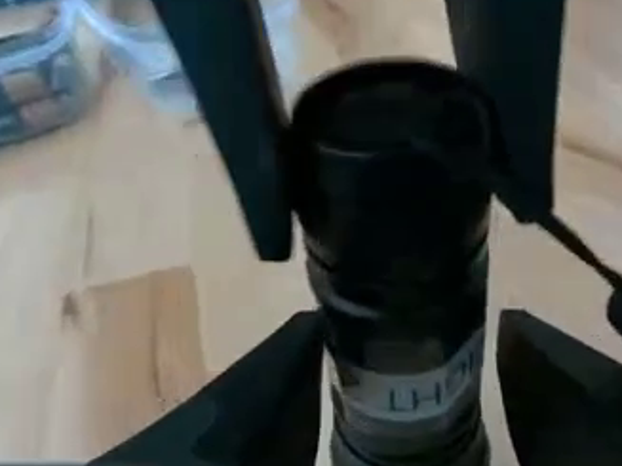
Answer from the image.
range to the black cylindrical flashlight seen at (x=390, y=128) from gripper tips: 0.044 m
